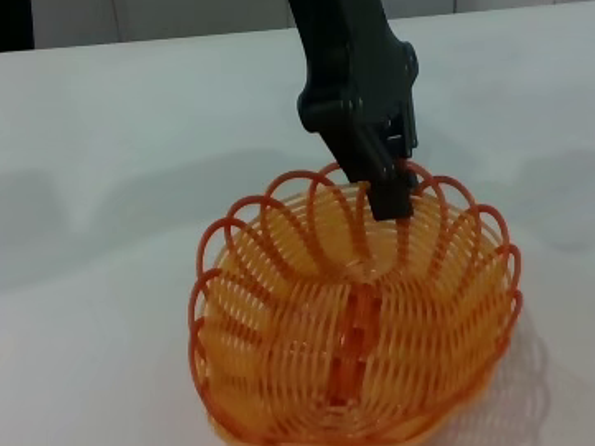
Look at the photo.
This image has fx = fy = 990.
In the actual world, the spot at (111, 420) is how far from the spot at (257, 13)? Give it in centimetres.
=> Around 108.0 centimetres.
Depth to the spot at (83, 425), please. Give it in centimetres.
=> Roughly 42.4 centimetres.
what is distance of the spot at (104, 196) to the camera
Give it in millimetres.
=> 570 millimetres from the camera.
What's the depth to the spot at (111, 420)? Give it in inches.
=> Its depth is about 16.7 inches.
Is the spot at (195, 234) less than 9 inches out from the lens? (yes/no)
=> No
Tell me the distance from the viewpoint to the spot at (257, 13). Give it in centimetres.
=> It's about 143.4 centimetres away.
